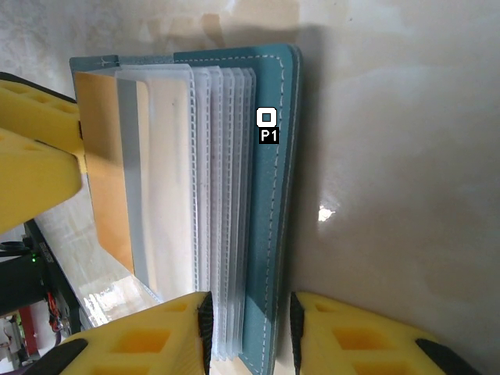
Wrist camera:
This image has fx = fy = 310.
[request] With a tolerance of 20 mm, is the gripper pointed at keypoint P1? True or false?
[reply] false
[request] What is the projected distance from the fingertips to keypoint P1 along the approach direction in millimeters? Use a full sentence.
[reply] The approach-axis offset between the TCP and keypoint P1 is 9 mm.
